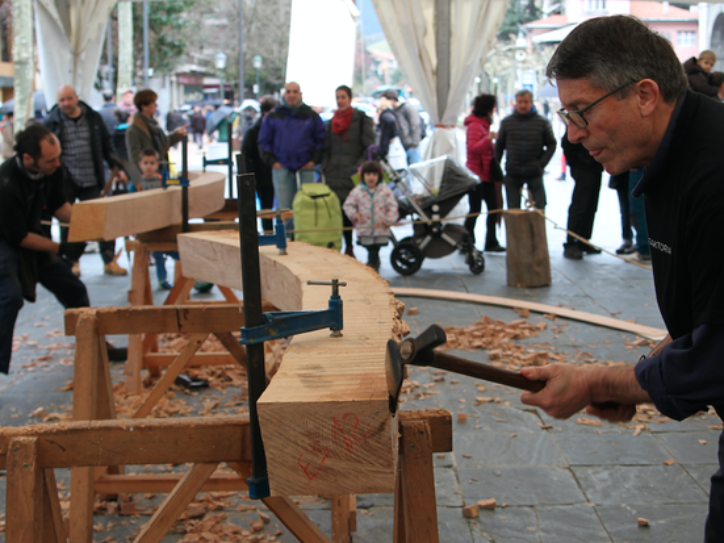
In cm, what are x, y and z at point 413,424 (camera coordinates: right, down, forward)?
(13, 37, 193)

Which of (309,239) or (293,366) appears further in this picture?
(309,239)

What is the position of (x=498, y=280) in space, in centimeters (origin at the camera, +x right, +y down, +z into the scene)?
(137, 9, 790)

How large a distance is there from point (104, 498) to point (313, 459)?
2183mm

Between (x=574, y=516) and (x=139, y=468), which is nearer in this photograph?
(x=574, y=516)

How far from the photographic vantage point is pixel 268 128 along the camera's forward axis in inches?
343

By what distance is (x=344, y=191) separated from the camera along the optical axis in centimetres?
864

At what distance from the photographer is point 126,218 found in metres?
4.35

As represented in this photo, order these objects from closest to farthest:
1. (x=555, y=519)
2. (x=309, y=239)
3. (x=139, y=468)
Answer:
(x=555, y=519), (x=139, y=468), (x=309, y=239)

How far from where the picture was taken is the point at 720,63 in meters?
24.4

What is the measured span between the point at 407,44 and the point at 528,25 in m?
44.1

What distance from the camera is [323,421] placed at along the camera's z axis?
1654 mm

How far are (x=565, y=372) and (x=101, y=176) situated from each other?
7.29 meters

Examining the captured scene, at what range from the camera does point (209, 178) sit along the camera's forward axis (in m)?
5.96

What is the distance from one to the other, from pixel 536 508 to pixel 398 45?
23.7 feet

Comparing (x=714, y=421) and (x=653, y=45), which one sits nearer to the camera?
(x=653, y=45)

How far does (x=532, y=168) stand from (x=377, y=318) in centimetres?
697

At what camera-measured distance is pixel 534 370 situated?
70.1 inches

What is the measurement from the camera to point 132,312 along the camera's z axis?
10.9 ft

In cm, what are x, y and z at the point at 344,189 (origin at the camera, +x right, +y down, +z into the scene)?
(-19, -89, 864)

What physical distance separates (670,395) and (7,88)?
37672 millimetres

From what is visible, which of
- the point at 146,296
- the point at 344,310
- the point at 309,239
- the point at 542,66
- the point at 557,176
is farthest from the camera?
the point at 542,66

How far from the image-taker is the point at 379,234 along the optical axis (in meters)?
8.05
